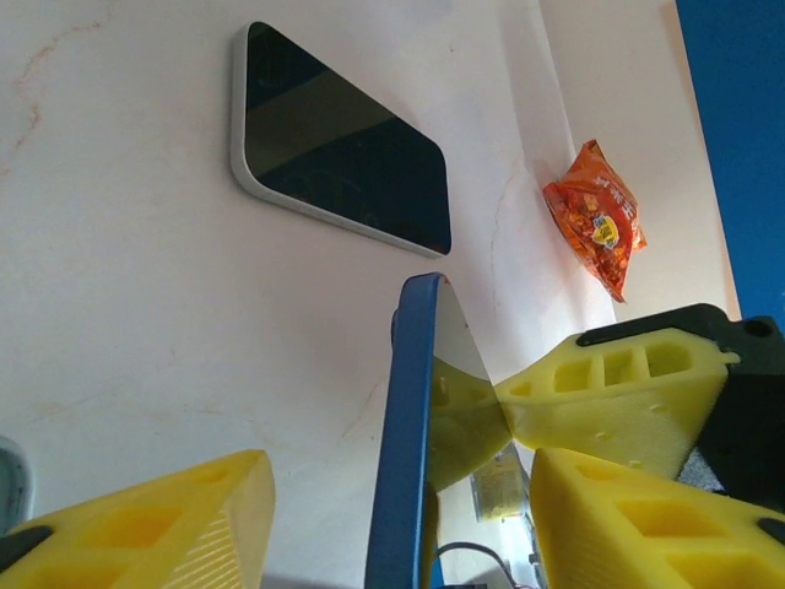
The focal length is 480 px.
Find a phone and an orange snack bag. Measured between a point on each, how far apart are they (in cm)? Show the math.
Phone: pixel (320, 150), depth: about 20.6 cm
Orange snack bag: pixel (593, 205), depth: about 43.7 cm
Offset across the image: about 21.4 cm
Depth offset = 43.7 - 20.6 = 23.1 cm
Straight-line distance = sqrt(offset across the image^2 + depth offset^2) = sqrt(21.4^2 + 23.1^2) = 31.5 cm
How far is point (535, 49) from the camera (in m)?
0.51
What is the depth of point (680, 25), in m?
0.52
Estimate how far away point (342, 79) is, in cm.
22.6
